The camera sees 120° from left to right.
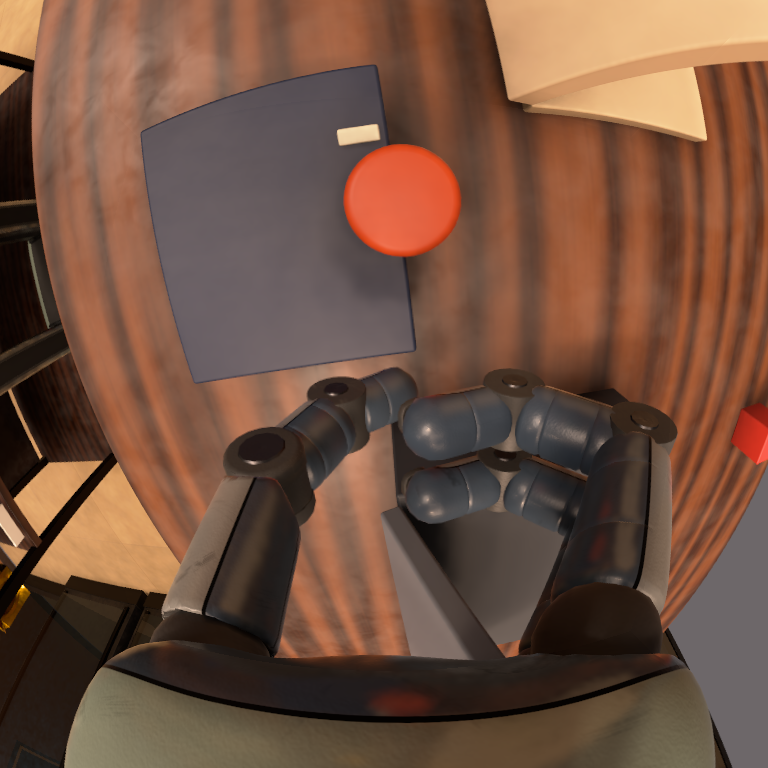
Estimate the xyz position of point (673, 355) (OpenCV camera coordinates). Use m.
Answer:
(0.245, -0.024, 0.241)

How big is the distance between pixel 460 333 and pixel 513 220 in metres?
0.08

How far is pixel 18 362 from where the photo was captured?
532 millimetres

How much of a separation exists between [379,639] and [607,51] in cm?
57.5

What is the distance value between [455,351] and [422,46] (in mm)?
203

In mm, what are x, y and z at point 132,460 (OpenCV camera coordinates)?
(-229, 70, 273)

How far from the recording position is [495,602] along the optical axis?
0.24 meters

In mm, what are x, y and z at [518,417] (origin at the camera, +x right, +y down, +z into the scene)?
(32, 8, 83)

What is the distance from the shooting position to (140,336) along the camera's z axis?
8.93 inches

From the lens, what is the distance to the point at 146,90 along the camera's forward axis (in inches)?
6.02

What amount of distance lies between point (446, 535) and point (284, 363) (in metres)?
0.13

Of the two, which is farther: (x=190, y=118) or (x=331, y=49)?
(x=331, y=49)

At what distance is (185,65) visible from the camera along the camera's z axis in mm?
149

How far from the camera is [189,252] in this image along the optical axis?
150mm

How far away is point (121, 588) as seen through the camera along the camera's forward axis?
1.66 metres

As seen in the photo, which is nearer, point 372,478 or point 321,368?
point 321,368

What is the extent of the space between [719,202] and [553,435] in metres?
0.31

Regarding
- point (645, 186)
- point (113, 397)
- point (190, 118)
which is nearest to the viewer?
point (190, 118)

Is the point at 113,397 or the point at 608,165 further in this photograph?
the point at 113,397

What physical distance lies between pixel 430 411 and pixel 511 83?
190mm

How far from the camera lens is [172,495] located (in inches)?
11.38

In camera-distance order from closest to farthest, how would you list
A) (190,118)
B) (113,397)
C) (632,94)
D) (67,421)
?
(190,118) < (632,94) < (113,397) < (67,421)

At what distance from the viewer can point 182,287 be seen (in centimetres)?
15.7
